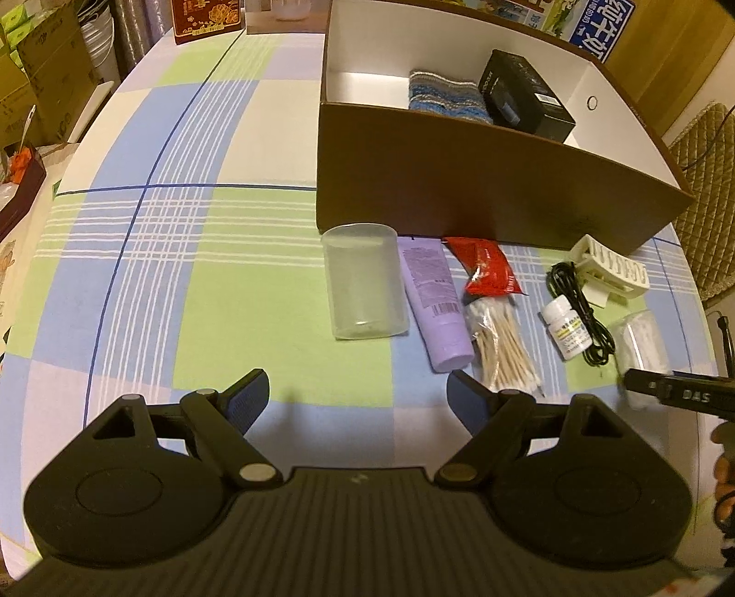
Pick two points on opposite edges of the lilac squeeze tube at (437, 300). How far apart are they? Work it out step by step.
Real size ≈ 3.4 cm
Endpoints: (411, 309), (457, 295)
Size in the image = √((457 − 411)² + (309 − 295)²) = 48 px
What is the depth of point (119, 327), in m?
0.208
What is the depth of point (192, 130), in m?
0.291
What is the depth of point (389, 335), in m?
0.231
